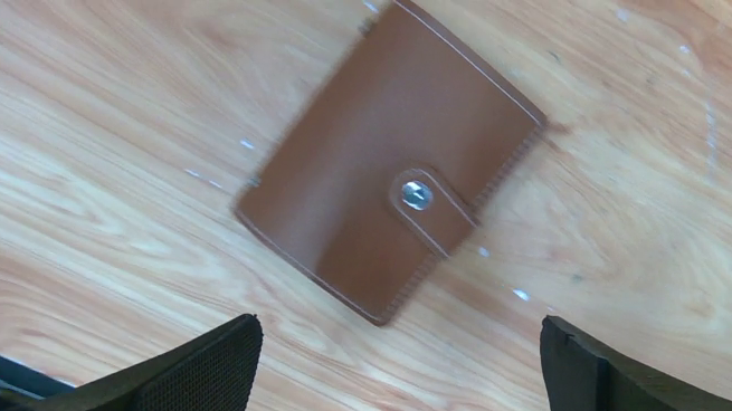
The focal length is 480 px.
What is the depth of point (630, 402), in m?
0.087
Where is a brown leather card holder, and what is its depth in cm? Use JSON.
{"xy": [415, 131], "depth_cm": 17.6}
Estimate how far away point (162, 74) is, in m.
0.189
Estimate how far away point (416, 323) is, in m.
0.217
